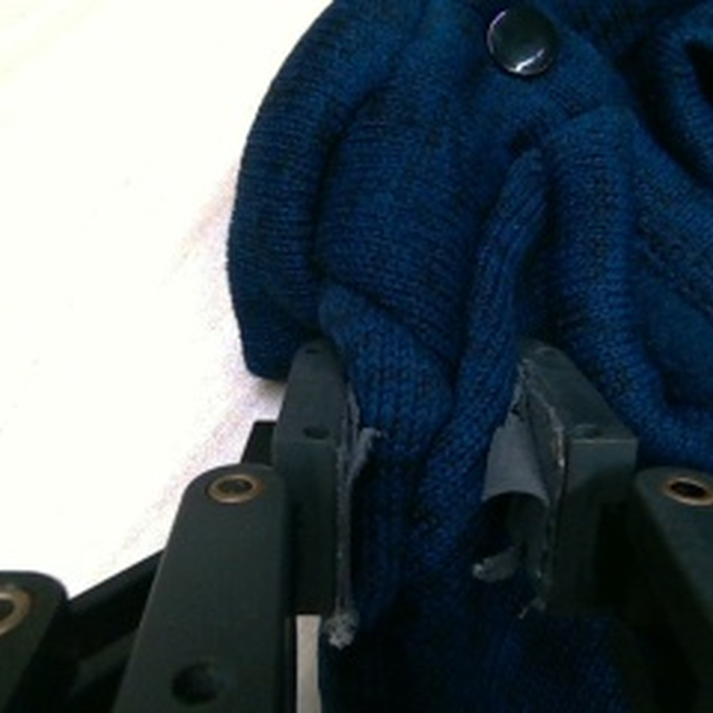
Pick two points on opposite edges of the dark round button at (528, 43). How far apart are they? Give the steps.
Actual span ≈ 1.2 cm
Endpoints: (488, 43), (557, 43)
Span in pixels = 557 − 488 = 69 px
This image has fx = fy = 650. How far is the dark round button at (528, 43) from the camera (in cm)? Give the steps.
Distance from the camera = focal length × actual span / span in pixels = 650 × 1.2 / 69 = 11.3 cm
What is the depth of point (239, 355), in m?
0.123
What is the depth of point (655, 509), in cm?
6.5
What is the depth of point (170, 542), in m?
0.061
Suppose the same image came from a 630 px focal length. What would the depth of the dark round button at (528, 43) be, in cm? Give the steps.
Distance from the camera = focal length × actual span / span in pixels = 630 × 1.2 / 69 = 11.0 cm
